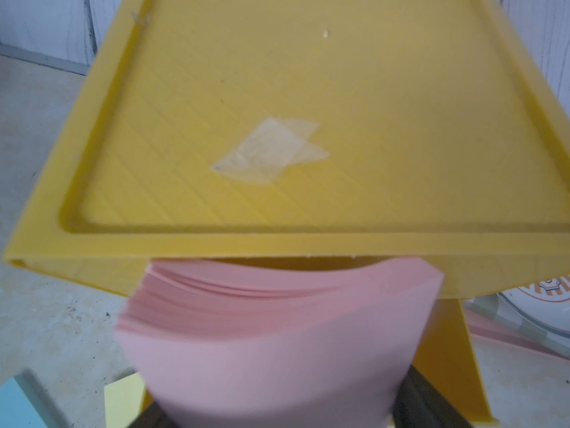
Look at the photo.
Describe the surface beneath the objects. The objects are on a pale, speckled surface.
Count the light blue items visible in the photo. One
How far does the camera sit from pixel (x=442, y=187)? (Unit: m) Roughly is fine. Digits only. 0.08
Is the yellow drawer at (x=296, y=111) further back in the scene than pixel (x=271, y=224)? Answer yes or no. Yes.
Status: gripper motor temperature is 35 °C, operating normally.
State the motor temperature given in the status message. The gripper motor temperature is 35 °C.
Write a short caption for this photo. Pink papers at a yellow plastic drawer unit
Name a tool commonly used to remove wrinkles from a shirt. A clothes iron
Depth estimate for pixel (x=162, y=189), please. (Unit: m) Roughly is fine. Digits only. 0.08
